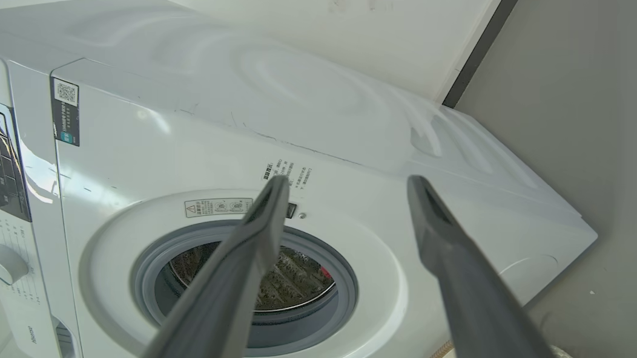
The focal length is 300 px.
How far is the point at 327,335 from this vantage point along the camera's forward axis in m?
0.559

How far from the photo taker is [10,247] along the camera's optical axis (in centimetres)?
41.0

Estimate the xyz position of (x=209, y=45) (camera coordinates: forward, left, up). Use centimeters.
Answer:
(48.8, 17.4, 21.6)

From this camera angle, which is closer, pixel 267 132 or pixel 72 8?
pixel 267 132

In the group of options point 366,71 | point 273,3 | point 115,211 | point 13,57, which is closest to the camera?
point 13,57

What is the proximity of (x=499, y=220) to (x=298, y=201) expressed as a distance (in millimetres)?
270

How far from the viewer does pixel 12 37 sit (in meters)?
0.298

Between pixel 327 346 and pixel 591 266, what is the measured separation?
0.476m

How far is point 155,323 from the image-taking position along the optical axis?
0.520 m

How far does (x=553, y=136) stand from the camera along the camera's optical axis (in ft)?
1.831

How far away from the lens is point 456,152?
0.502m

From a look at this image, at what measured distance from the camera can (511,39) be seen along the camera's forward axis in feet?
2.452

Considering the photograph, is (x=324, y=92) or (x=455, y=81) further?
(x=455, y=81)

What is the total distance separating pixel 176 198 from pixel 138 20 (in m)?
0.303

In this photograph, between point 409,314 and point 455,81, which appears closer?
point 409,314

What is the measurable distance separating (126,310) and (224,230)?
0.824ft

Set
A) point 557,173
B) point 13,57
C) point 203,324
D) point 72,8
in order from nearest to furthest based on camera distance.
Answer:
point 203,324 < point 13,57 < point 72,8 < point 557,173

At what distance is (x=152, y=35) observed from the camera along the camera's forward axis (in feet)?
1.423

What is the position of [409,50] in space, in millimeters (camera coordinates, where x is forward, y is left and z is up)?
(845, -265, 379)

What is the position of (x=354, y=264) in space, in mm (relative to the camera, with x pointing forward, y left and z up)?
(454, -55, -129)

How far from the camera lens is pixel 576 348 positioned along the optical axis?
42.4cm

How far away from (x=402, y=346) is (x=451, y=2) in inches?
33.51

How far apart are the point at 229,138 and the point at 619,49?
0.666 m
